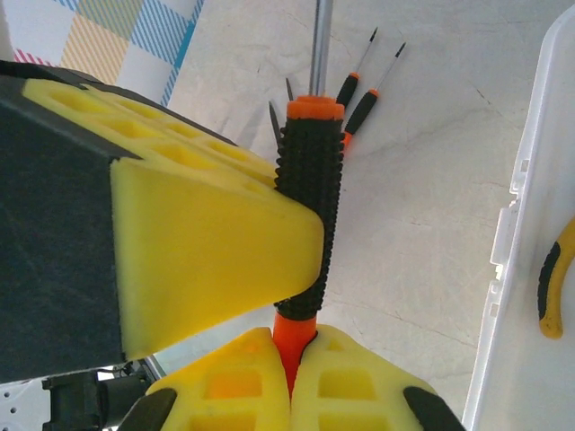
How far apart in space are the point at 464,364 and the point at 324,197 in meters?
0.247

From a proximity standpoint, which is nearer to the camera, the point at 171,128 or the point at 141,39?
the point at 171,128

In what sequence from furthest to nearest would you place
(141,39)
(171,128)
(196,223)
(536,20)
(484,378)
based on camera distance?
1. (141,39)
2. (536,20)
3. (484,378)
4. (171,128)
5. (196,223)

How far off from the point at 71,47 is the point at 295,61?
0.390 meters

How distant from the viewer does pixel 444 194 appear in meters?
0.285

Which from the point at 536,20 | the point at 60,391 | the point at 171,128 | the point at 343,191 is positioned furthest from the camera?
the point at 60,391

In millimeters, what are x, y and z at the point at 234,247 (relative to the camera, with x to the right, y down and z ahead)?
(-9, 5, 62)

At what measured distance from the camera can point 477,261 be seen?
261mm

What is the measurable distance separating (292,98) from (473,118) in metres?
0.207

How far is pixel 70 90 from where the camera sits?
74 mm

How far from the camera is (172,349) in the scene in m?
0.500

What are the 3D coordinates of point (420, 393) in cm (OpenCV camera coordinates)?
(2.3, 3.0, 6.0)

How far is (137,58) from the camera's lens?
635 millimetres

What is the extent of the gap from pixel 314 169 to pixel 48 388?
0.478 meters

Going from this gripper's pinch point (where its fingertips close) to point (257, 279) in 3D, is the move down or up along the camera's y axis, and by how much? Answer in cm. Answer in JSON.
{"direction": "up", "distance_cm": 2.3}

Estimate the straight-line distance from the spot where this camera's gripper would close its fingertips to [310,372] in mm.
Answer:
25

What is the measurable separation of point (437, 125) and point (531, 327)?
0.169m

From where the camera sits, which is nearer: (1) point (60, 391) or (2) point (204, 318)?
(2) point (204, 318)

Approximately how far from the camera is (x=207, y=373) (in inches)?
2.70

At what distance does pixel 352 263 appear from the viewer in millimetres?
331

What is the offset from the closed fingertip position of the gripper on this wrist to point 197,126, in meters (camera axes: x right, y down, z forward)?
(-0.025, -0.060, 0.005)

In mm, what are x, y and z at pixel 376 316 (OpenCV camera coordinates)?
(81, 87, 306)

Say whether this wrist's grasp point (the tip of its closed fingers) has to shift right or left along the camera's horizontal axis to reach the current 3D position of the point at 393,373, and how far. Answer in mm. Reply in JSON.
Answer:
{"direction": "right", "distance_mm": 20}

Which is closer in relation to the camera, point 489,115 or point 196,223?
point 196,223

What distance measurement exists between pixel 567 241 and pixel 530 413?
112mm

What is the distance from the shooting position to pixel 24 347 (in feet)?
0.201

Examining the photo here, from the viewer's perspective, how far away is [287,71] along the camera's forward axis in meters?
0.436
